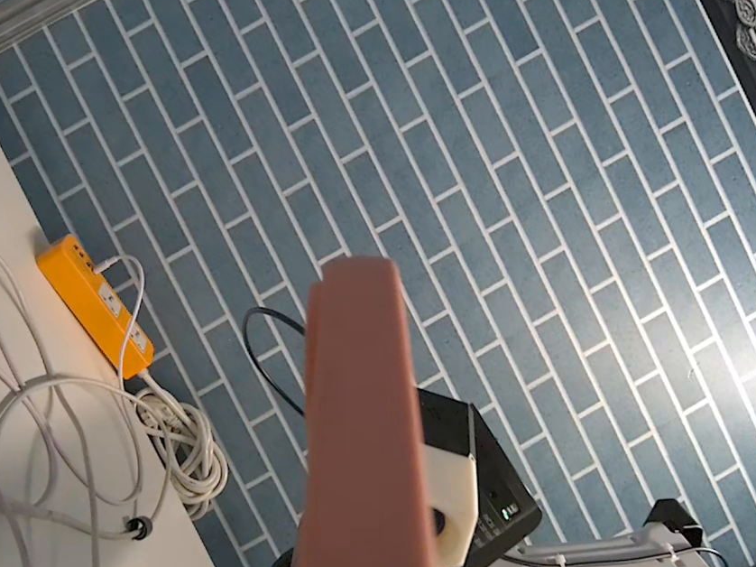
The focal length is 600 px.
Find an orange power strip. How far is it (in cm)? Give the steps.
Position in the image: (63, 263)
Opposite edges: (52, 246), (142, 370)
Size in the image = √((142 - 52)² + (370 - 246)²) = 153 px
True size ≈ 15.1 cm
Distance from the camera = focal length × true size / size in the image = 600 × 15.1 / 153 = 59.2 cm
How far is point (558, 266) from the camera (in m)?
0.720
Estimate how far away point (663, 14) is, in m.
0.710
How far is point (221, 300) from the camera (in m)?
0.708
